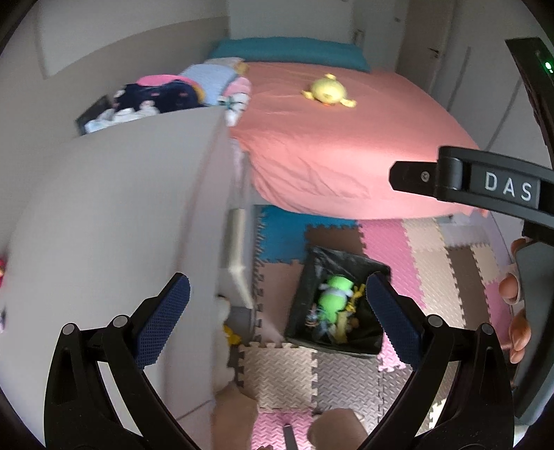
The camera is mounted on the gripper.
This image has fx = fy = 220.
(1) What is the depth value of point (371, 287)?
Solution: Estimated at 10.1 centimetres.
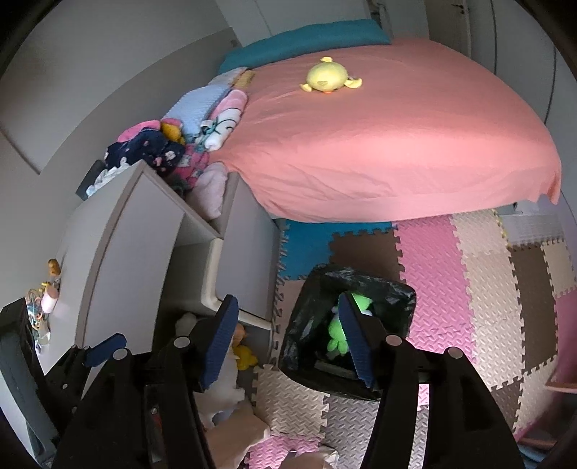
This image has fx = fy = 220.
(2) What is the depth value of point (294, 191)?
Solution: Estimated at 78.1 centimetres.
